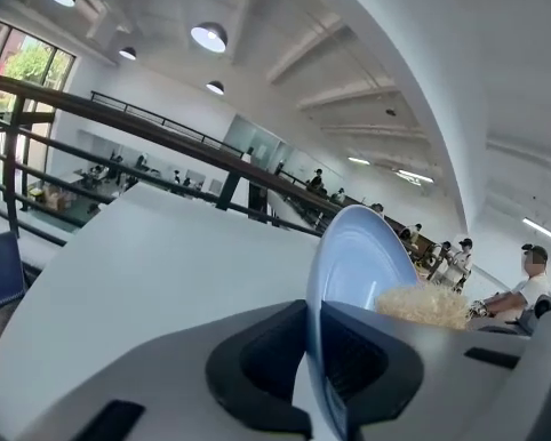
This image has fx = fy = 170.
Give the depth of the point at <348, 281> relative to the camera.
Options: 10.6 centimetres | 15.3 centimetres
15.3 centimetres
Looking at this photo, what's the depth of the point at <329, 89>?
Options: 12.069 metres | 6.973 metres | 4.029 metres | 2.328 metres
4.029 metres
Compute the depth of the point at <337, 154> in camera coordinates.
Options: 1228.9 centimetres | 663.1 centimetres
663.1 centimetres
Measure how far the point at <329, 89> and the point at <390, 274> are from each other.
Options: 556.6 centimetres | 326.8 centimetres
556.6 centimetres
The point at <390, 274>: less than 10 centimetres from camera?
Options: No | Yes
No
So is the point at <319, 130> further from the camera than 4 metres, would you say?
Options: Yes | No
Yes
